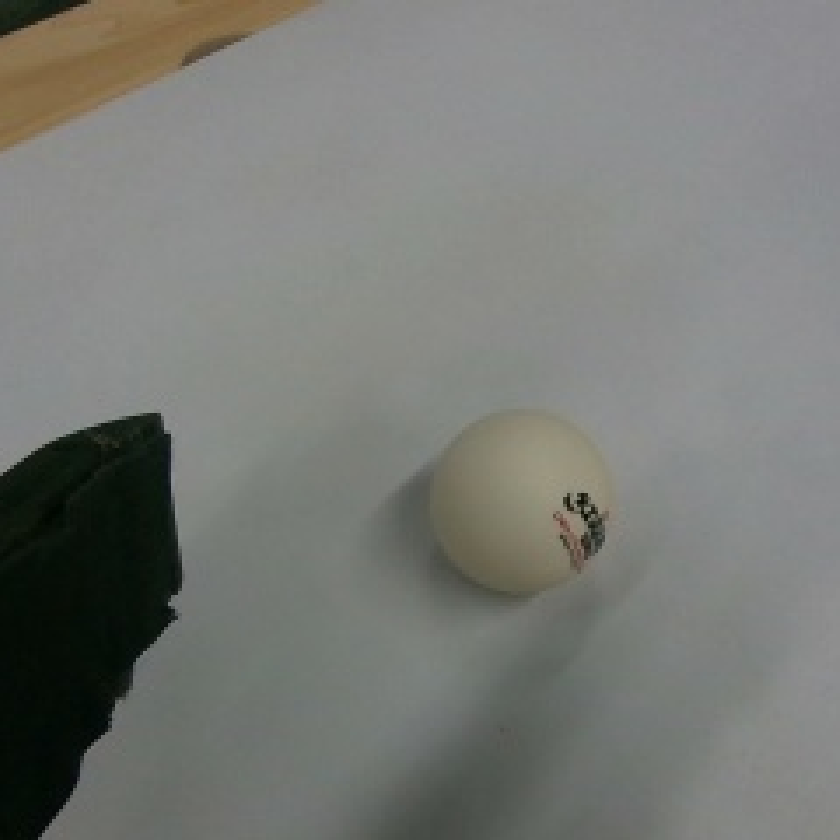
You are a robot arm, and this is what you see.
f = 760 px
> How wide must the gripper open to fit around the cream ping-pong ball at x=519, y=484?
3.8 cm
